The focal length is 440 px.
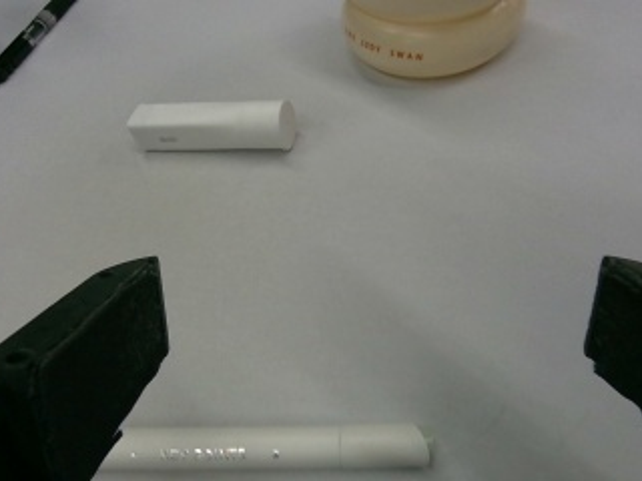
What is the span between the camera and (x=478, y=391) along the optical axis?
14.5 cm

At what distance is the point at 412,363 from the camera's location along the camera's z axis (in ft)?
0.506

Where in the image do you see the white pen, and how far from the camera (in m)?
[279, 447], 0.137 m

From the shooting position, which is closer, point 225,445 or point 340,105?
point 225,445

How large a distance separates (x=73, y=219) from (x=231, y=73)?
0.131 meters

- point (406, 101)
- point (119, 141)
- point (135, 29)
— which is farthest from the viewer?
point (135, 29)

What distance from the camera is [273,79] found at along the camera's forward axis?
269mm

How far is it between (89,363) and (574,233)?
0.175m

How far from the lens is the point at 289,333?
0.555 feet

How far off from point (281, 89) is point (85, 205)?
0.128 meters

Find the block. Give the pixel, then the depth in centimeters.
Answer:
(213, 125), 22.2 centimeters

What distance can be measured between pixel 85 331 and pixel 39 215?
20.5cm

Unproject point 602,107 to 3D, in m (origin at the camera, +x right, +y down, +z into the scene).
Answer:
(0.139, -0.066, 0.209)

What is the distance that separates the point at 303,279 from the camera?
0.182m

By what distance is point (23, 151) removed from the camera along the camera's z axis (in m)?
0.271

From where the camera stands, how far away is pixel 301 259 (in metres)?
0.188

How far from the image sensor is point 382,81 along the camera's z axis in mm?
250

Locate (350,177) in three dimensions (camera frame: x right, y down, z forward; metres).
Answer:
(0.014, -0.031, 0.211)

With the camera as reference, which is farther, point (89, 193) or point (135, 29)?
point (135, 29)
